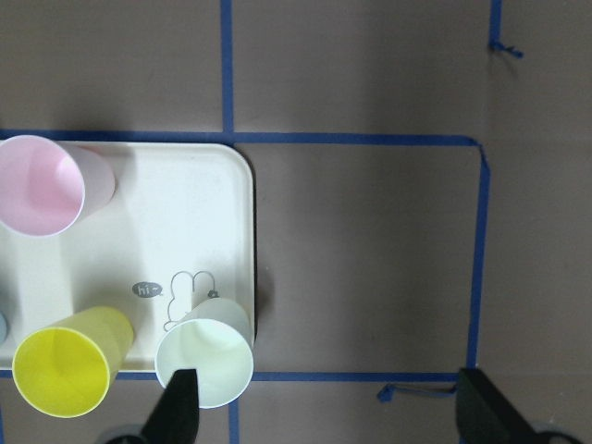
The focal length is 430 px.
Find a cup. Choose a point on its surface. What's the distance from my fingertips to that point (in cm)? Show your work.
Where the fingertips would meet: pixel (331, 377), depth ~ 16.0 cm
Cup: pixel (54, 182), depth ~ 35.9 cm
Forward = object depth - fingertip depth = 35.9 - 16.0 = 19.9 cm
Right of the fingertips ~ -21.8 cm
Down from the fingertips ~ -9.1 cm
Total distance = sqrt(forward**2 + right**2 + down**2) = sqrt(19.9**2 + (-21.8)**2 + (-9.1)**2) = 30.9 cm
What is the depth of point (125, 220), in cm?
38.9
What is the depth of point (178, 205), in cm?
38.8
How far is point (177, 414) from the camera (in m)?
0.118
